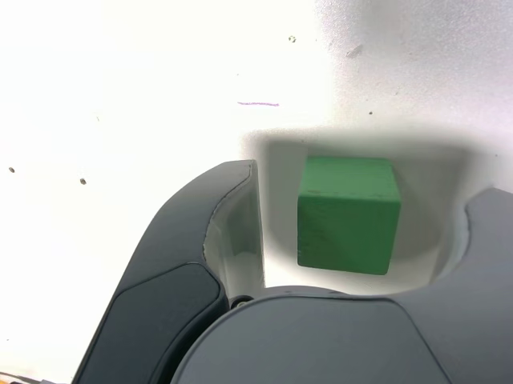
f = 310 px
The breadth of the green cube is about 4.0 cm.
